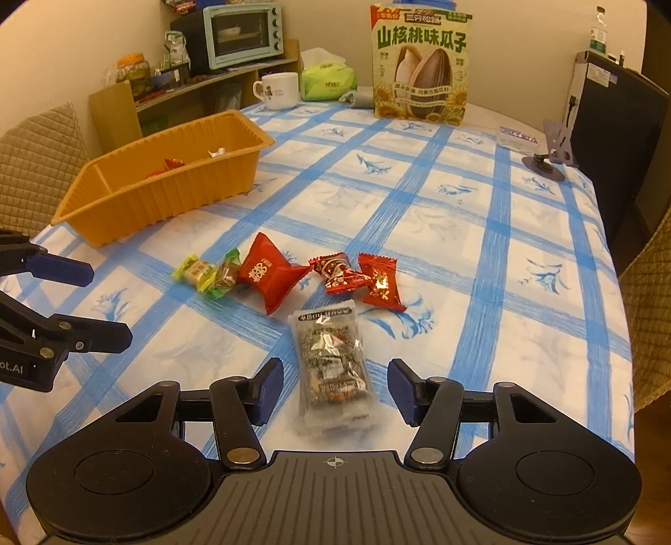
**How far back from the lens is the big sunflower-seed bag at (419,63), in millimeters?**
Depth: 459 mm.

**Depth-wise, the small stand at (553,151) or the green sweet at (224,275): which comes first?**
Looks like the green sweet.

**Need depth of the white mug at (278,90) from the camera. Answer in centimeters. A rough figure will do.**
The white mug at (278,90) sits about 58 cm away.

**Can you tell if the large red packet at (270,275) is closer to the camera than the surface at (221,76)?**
Yes

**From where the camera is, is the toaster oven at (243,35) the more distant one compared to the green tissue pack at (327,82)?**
Yes

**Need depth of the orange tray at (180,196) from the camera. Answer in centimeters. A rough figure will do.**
Approximately 31 cm.

